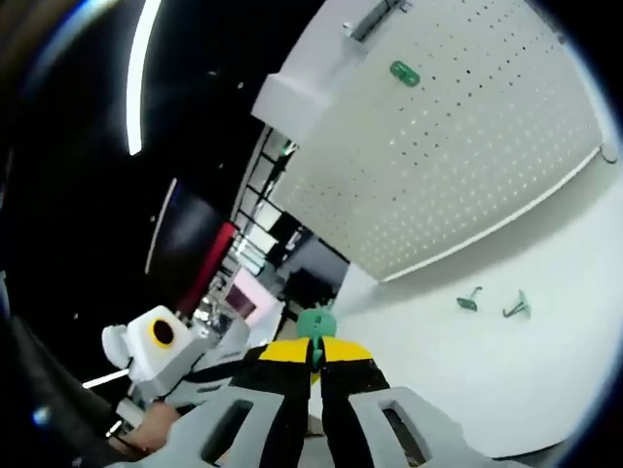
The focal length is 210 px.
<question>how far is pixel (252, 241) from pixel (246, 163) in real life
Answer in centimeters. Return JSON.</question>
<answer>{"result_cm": 241}</answer>
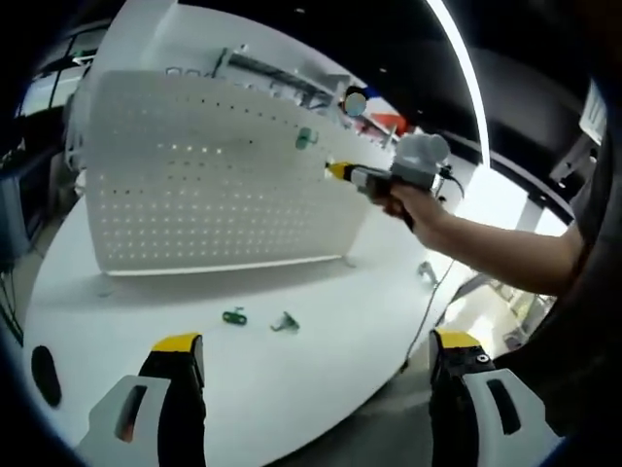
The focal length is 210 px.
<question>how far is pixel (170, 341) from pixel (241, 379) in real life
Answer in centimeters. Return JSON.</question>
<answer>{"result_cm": 23}</answer>
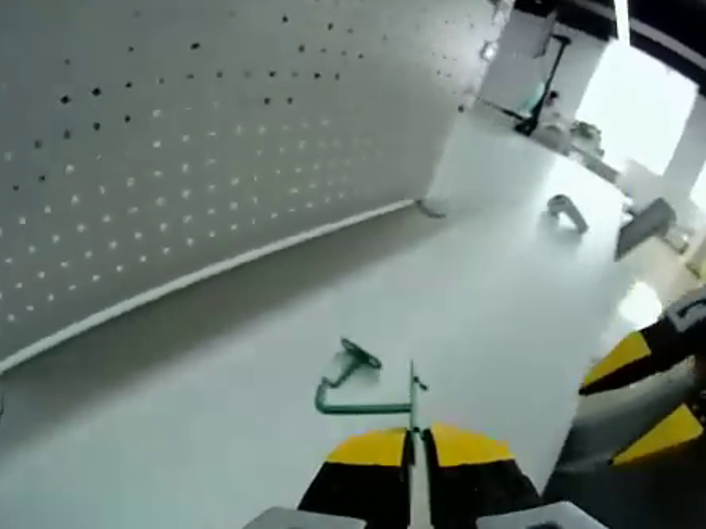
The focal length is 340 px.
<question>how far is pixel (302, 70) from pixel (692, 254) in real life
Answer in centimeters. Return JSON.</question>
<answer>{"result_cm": 557}</answer>
